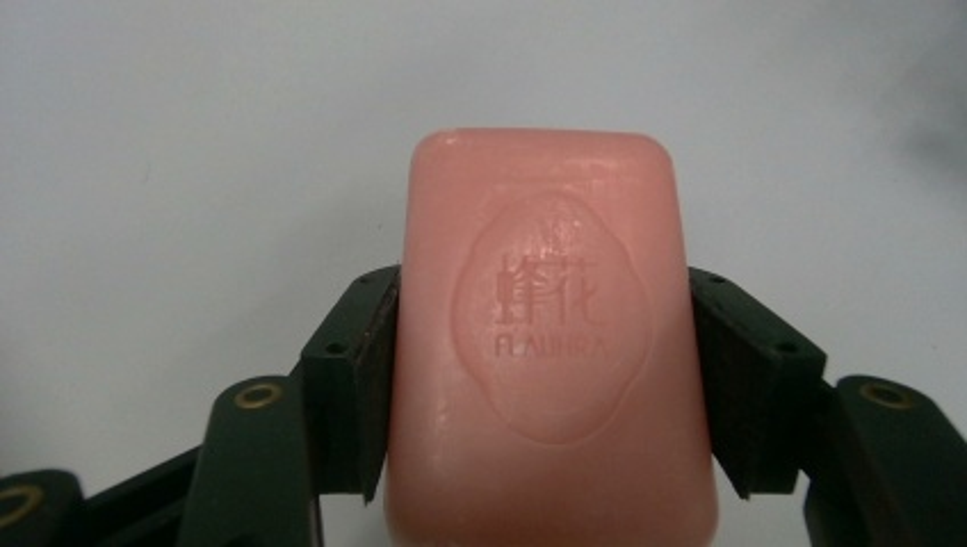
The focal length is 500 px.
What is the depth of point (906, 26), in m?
0.195
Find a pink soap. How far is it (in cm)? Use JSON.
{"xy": [548, 438], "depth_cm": 7.1}
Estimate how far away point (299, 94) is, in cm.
17.6
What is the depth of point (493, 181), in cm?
8.2
